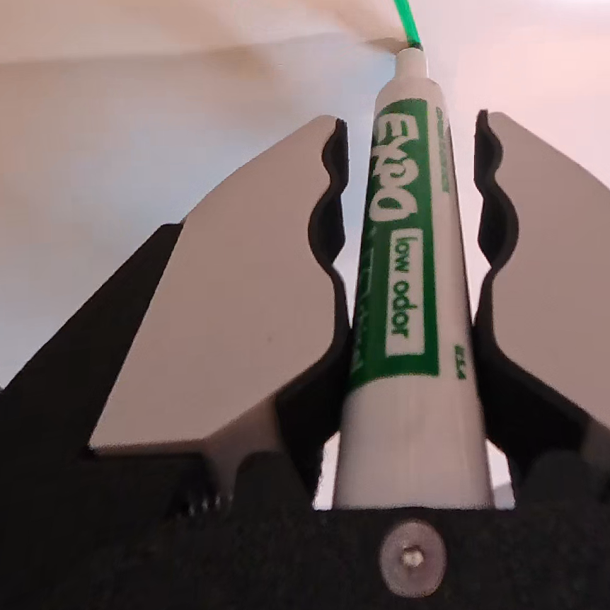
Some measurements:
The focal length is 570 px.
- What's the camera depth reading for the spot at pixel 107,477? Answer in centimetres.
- 7.1 centimetres
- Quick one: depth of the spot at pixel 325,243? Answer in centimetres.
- 10.1 centimetres
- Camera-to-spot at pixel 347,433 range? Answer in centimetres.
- 7.3 centimetres
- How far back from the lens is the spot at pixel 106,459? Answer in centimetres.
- 7.3 centimetres
